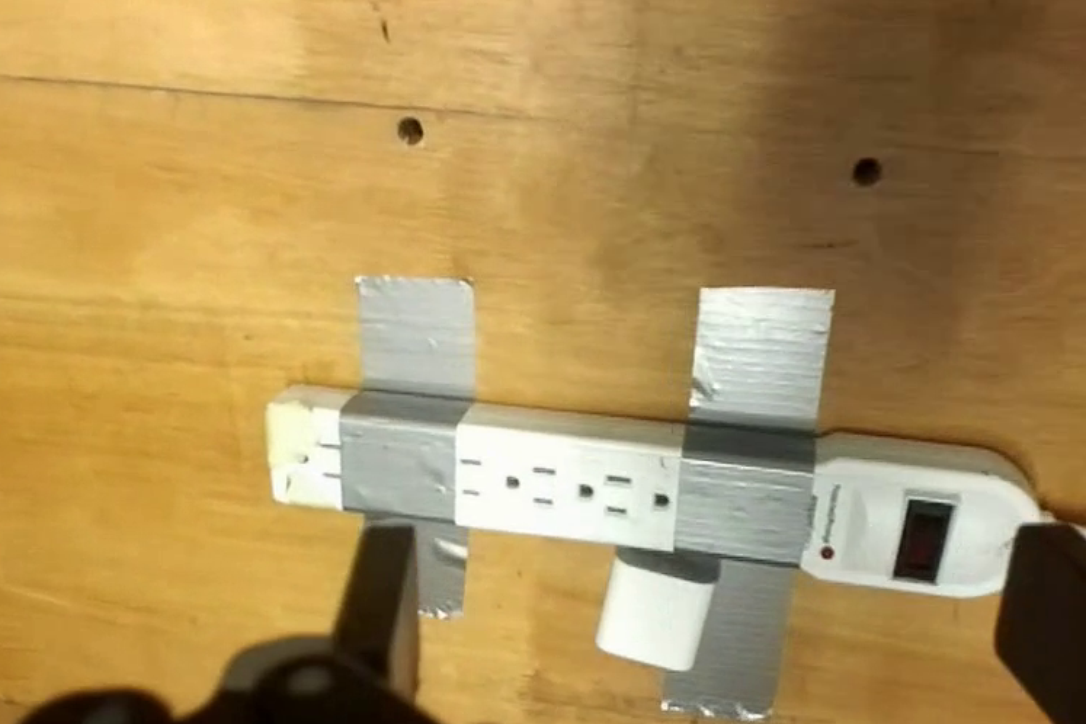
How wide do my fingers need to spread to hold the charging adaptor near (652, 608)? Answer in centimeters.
Approximately 4 cm.

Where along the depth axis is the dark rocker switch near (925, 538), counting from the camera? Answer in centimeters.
I'd estimate 37 cm.

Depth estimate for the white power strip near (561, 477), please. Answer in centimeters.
That's 40 cm.

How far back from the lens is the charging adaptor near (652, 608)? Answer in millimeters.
It's about 419 mm away.

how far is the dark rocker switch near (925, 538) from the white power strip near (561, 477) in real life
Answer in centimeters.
13 cm

